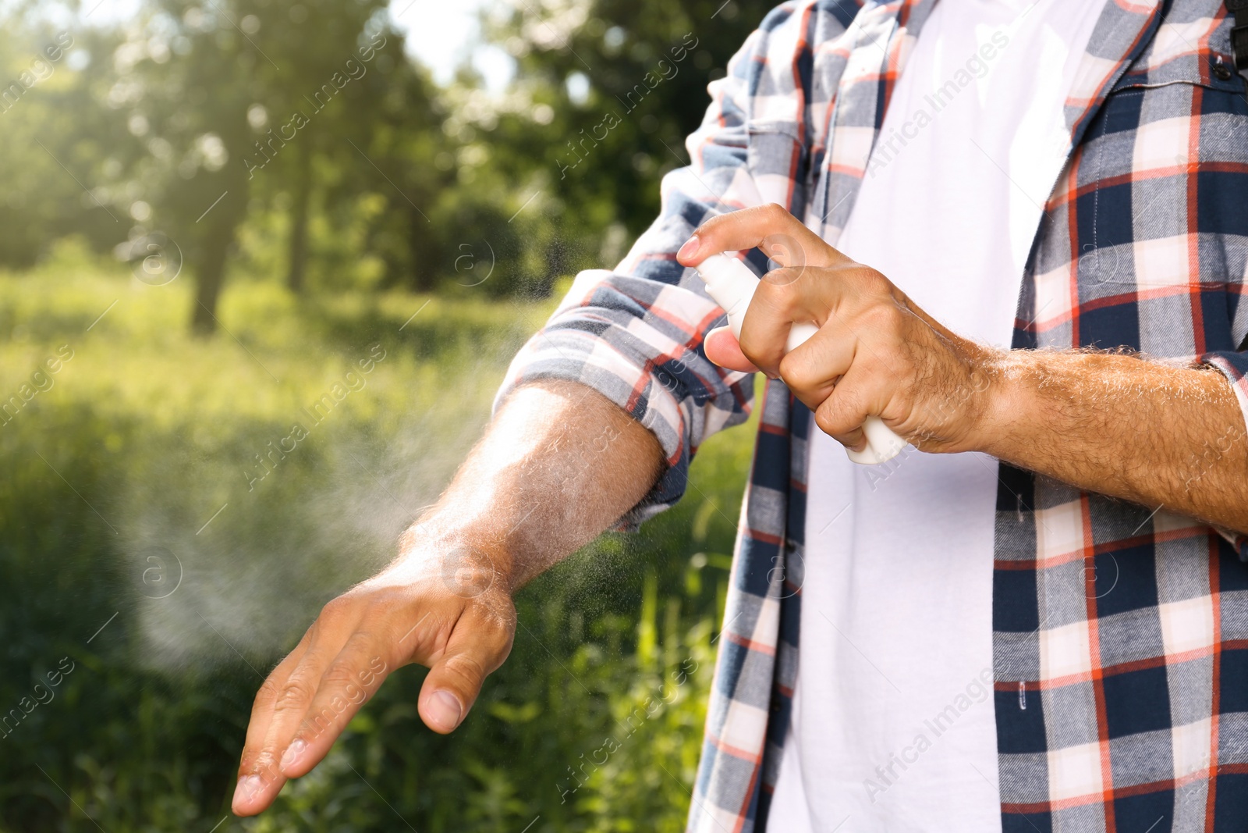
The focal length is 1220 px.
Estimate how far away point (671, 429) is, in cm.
77.9
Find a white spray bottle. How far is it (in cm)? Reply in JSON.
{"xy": [736, 302], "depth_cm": 63.2}
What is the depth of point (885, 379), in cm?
59.5
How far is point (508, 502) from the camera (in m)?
0.66
